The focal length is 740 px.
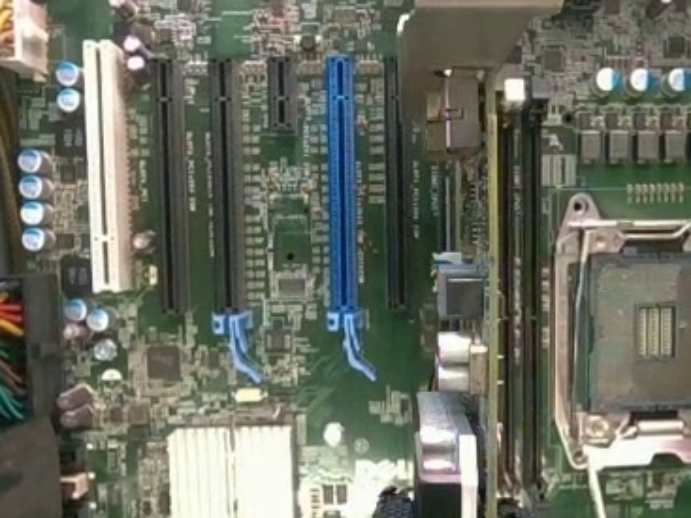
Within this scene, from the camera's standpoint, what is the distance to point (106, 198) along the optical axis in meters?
0.264

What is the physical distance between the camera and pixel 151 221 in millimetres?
275

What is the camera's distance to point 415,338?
0.891 feet

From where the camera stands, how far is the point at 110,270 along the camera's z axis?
26.3cm

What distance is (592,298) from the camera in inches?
10.52

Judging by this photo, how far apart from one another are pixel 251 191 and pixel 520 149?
9.9cm

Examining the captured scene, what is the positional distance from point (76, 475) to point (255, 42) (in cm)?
17.1

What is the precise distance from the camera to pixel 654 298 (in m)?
0.266

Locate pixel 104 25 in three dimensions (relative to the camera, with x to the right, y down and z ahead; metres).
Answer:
(-0.085, -0.083, 0.276)

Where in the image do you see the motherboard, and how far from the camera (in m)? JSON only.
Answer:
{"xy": [287, 307], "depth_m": 0.274}

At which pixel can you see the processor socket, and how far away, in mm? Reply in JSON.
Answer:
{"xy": [656, 328], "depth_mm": 267}

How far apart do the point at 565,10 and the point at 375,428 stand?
0.552 ft

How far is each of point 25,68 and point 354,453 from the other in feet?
0.582

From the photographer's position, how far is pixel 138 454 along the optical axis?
0.911ft

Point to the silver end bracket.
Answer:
(471,4)

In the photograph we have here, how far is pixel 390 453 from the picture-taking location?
0.273 m

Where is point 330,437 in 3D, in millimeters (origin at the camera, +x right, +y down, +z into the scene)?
(-5, 66, 273)
